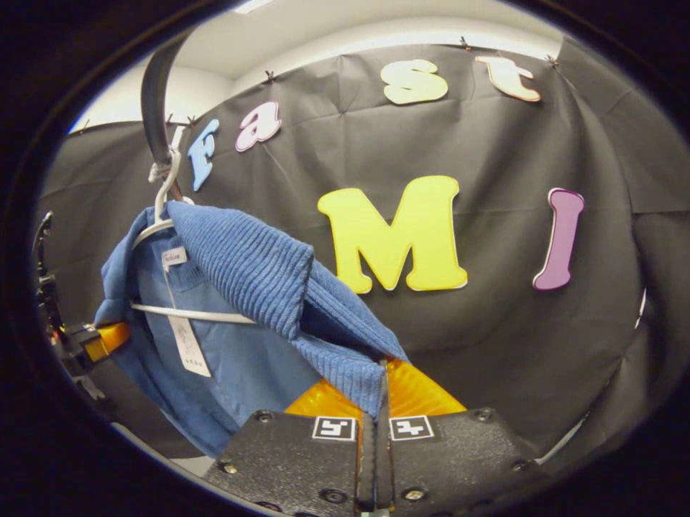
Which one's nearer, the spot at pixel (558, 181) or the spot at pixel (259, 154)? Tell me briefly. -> Looks like the spot at pixel (558, 181).
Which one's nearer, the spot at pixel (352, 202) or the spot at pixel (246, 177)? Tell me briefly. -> Looks like the spot at pixel (352, 202).
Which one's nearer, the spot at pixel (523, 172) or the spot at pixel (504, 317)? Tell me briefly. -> Looks like the spot at pixel (523, 172).
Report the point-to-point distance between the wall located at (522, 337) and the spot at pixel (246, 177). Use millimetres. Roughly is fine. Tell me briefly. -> Approximately 1023 mm.
